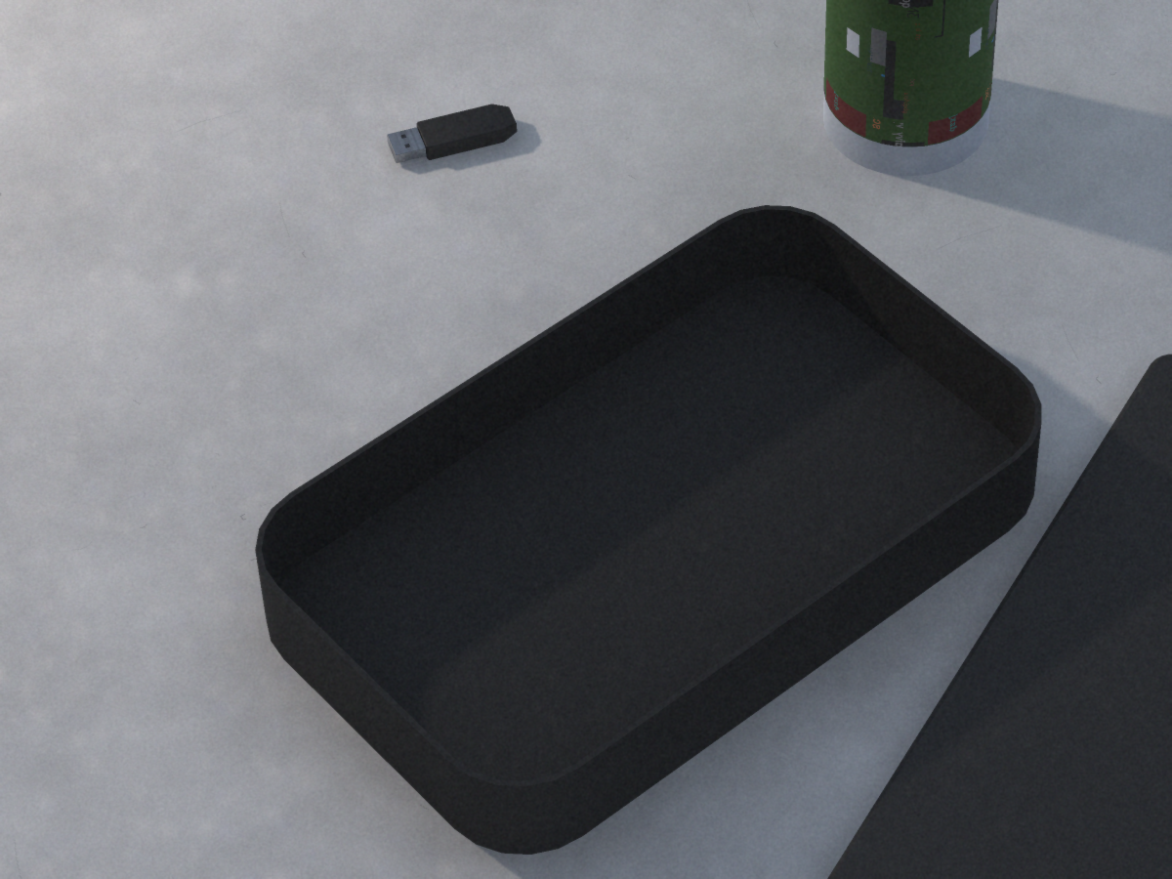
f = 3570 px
What's the distance to the plug at x=453, y=133 from the camera position? Measure in meters. -> around 1.33 metres
What's the distance to the tray at x=646, y=523 from the camera position? Measure in meters. -> around 1.21 metres
What's the distance to pixel x=327, y=510 from the camera position? Measure in meters. -> around 1.20 metres
What's the distance to pixel x=992, y=397 from the camera position? Measure in meters. -> around 1.23 metres
What's the distance to pixel x=142, y=316 from the camera position? Measure in meters. -> around 1.29 metres
What's the distance to pixel x=935, y=146 from the camera position? Measure in meters. -> around 1.31 metres
